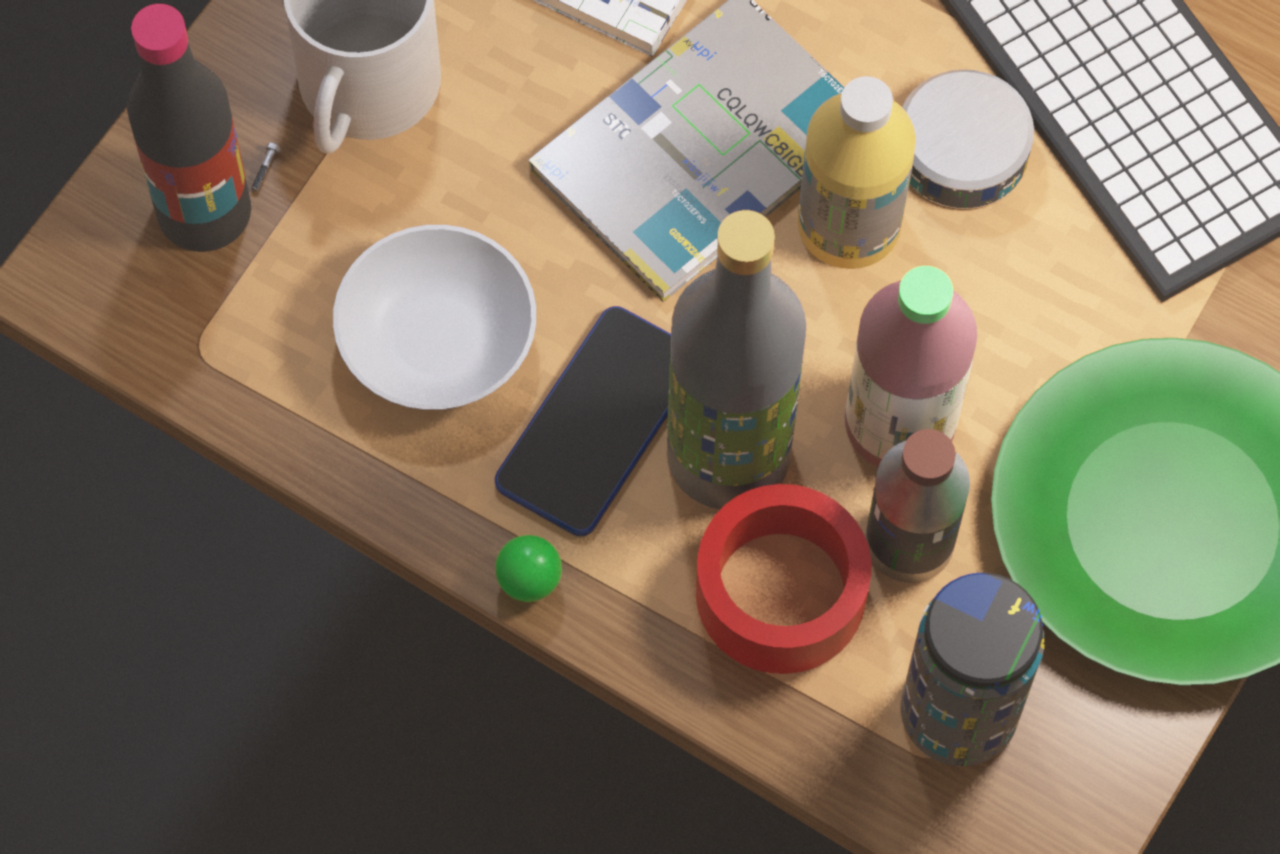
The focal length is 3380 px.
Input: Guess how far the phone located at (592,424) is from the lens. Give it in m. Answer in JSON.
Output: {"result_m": 2.07}
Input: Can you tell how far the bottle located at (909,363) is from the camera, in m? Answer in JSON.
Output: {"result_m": 1.94}
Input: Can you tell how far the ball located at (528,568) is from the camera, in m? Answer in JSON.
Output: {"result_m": 2.00}
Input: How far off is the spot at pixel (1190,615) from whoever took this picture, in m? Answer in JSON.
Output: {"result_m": 2.03}
